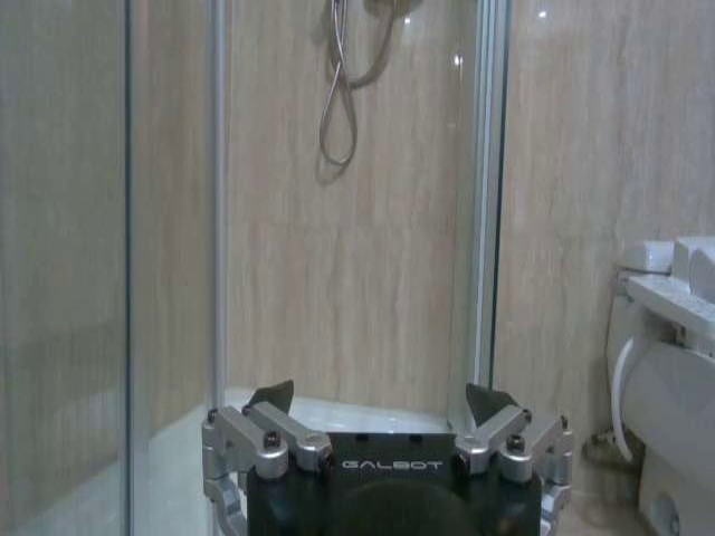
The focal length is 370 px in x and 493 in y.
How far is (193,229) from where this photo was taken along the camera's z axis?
45.0 centimetres

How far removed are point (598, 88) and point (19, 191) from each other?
135.4 centimetres

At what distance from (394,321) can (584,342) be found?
57.5 cm

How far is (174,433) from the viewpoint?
45.2 centimetres

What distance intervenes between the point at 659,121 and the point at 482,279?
0.78 metres

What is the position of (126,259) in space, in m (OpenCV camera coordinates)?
(-0.295, -0.010, 0.450)

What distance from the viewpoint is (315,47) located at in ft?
4.00

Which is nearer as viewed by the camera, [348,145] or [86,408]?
[86,408]

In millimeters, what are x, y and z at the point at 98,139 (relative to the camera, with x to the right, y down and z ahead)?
(-334, -124, 456)

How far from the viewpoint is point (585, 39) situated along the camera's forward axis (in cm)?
109.6

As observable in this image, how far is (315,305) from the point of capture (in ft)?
4.02

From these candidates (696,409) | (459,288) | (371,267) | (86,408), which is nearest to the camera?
(86,408)

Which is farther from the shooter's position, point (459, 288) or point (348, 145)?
point (348, 145)

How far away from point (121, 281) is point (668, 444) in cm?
109.3

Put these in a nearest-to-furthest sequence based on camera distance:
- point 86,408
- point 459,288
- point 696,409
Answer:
1. point 86,408
2. point 696,409
3. point 459,288

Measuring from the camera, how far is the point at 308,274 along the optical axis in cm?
122.8

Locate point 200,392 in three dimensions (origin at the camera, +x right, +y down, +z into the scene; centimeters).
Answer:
(-20.5, 11.5, 45.6)

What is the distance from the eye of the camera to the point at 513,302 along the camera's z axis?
1.13 m

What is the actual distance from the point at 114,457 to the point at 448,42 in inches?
45.62

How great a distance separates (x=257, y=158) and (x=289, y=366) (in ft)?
1.80

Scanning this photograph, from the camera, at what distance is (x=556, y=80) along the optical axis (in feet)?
3.63

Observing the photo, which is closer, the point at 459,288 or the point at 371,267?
the point at 459,288

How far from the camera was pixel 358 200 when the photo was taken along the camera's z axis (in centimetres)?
120.0
